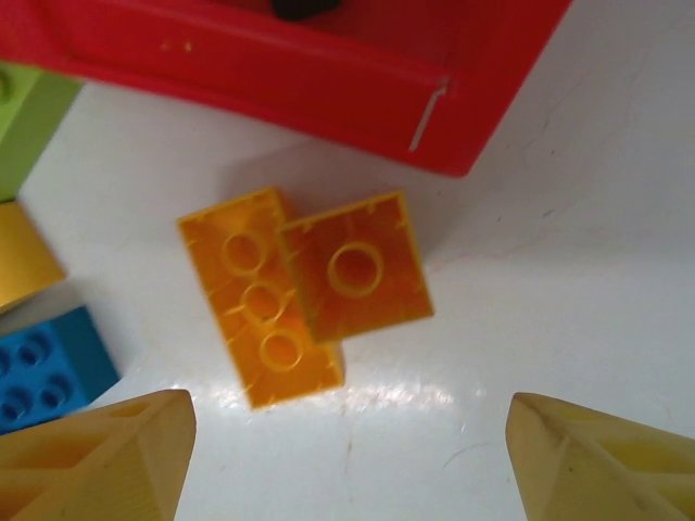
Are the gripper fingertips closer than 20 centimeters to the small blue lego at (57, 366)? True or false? true
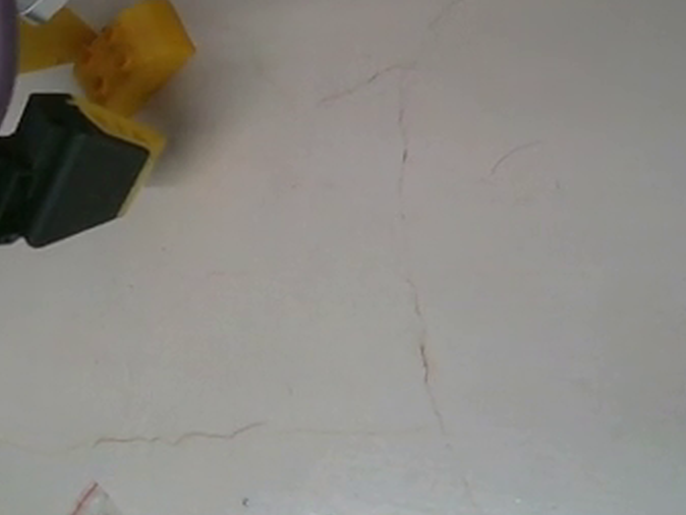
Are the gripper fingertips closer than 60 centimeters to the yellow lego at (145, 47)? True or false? true
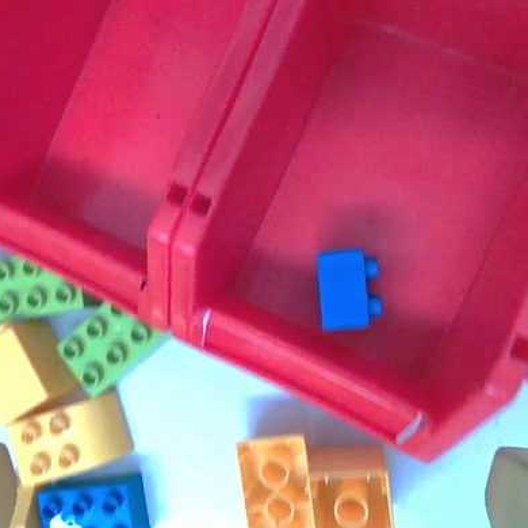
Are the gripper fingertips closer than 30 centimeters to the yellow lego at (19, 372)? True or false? true
